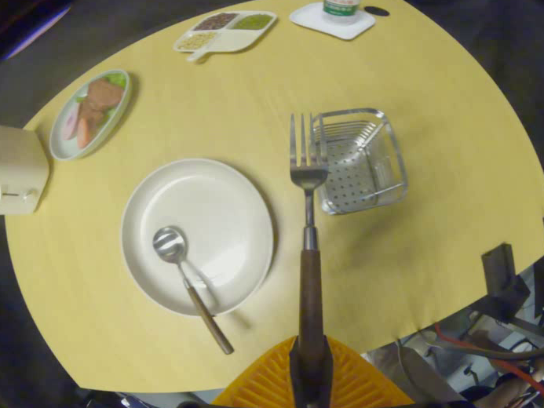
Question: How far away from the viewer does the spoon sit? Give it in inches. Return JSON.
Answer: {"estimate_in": 11.2}

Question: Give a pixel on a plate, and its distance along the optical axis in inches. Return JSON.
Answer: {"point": [198, 225], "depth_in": 12.3}

